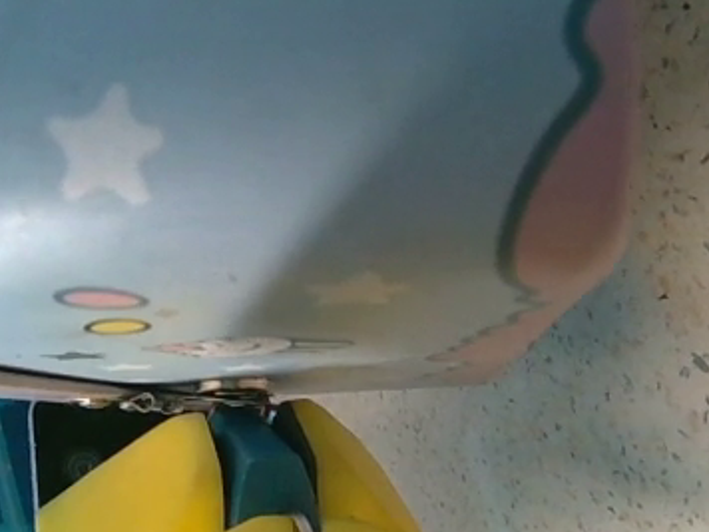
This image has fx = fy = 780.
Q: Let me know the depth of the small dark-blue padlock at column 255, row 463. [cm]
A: 9.7
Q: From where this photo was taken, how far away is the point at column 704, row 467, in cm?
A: 17.6
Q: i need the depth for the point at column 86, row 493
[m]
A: 0.111
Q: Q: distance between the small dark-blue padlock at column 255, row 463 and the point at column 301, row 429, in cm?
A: 1.1
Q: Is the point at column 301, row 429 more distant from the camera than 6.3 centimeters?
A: Yes.
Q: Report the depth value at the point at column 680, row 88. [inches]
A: 6.2
